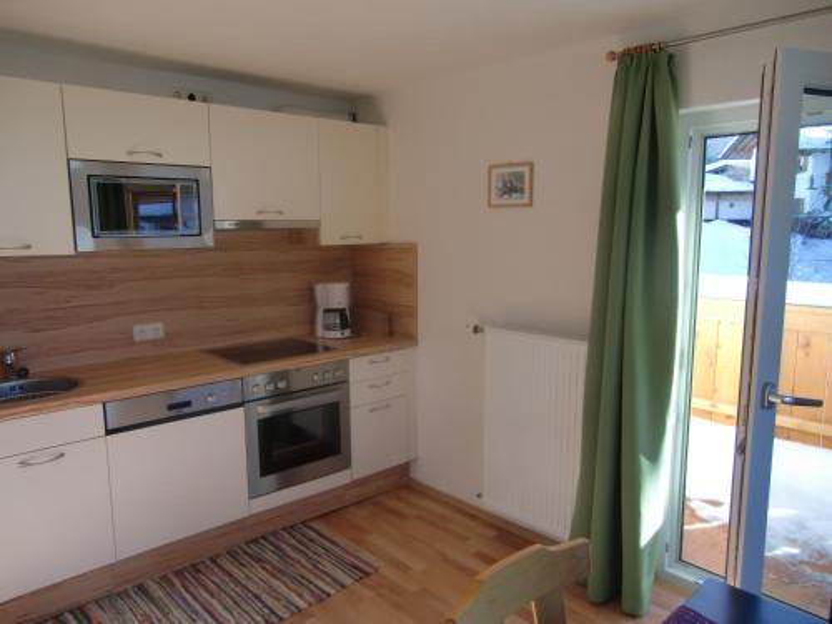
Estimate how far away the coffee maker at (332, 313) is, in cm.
353.5
